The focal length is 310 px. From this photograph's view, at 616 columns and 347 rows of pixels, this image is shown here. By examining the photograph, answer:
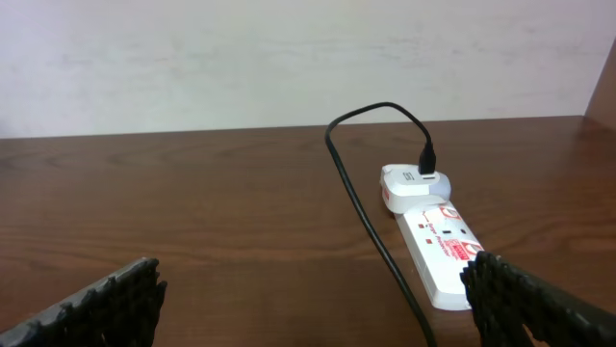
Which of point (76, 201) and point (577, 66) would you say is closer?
point (76, 201)

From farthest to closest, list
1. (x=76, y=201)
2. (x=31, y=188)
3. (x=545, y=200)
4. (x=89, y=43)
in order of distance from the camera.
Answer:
(x=89, y=43) → (x=31, y=188) → (x=76, y=201) → (x=545, y=200)

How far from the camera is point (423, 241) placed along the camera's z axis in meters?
0.30

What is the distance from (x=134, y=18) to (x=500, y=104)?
2.242 ft

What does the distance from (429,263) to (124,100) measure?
0.59 metres

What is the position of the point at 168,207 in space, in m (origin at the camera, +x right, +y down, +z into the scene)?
(-0.177, 0.046, 0.406)

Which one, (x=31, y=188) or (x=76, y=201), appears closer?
(x=76, y=201)

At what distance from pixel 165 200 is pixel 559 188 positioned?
521 millimetres

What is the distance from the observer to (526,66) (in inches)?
22.39

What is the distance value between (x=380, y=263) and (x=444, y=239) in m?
0.07

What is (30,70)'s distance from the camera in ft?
1.82

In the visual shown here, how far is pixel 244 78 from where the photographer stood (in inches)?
22.55

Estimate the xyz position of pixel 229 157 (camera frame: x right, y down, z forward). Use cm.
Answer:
(-12.4, -2.4, 51.4)

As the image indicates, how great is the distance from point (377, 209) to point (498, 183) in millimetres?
178

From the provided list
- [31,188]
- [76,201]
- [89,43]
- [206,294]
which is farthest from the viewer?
[89,43]

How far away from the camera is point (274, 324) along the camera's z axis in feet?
0.85

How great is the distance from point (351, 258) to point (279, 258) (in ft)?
0.24

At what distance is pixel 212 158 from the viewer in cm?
51.8

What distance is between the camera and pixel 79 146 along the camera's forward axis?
1.924 ft

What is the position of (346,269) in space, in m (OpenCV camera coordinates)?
(0.041, 0.094, 0.303)

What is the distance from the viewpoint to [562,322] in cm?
6.2

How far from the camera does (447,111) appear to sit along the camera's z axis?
24.06 inches
